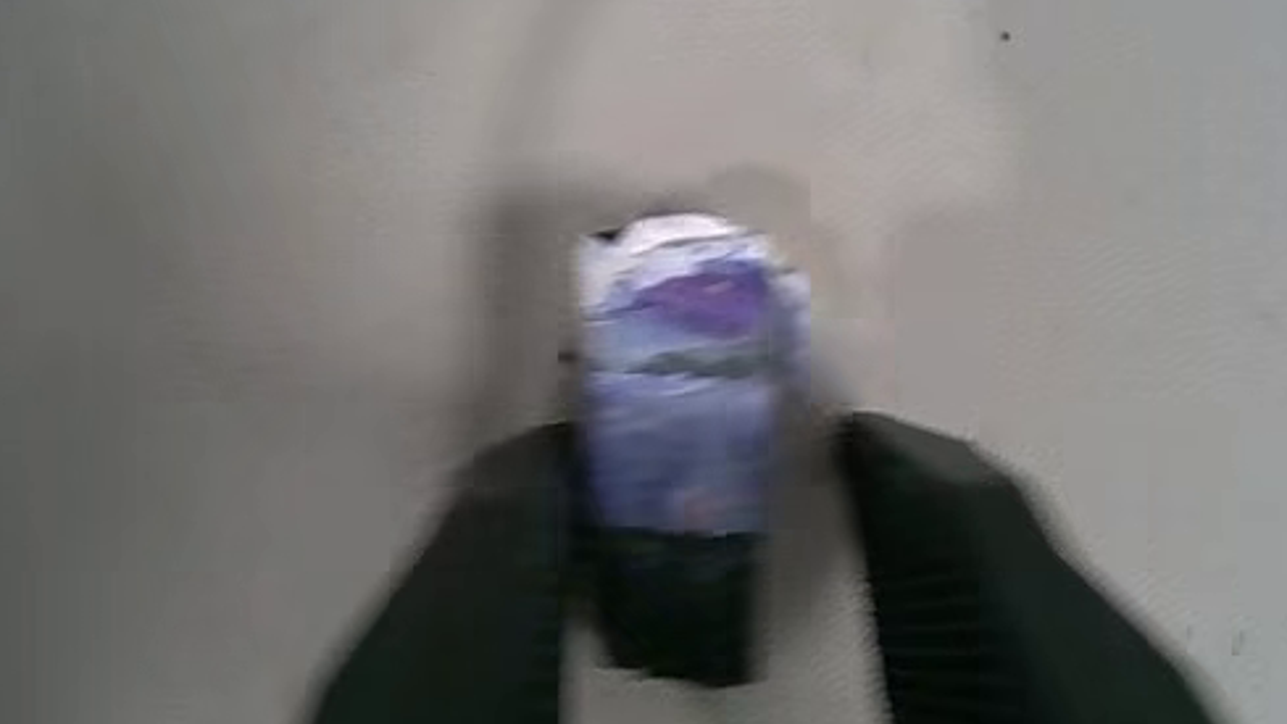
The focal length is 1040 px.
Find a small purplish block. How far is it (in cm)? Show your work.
Position in the image: (690, 348)
Endpoints: (690, 214), (690, 680)
Size in pixels = 680 - 214 = 466 px
Real size ≈ 4.1 cm
Distance from the camera = focal length * real size / size in pixels = 1040 * 4.1 / 466 = 9.2 cm
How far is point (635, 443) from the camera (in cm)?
8.9
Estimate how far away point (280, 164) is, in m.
0.122
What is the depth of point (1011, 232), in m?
0.119
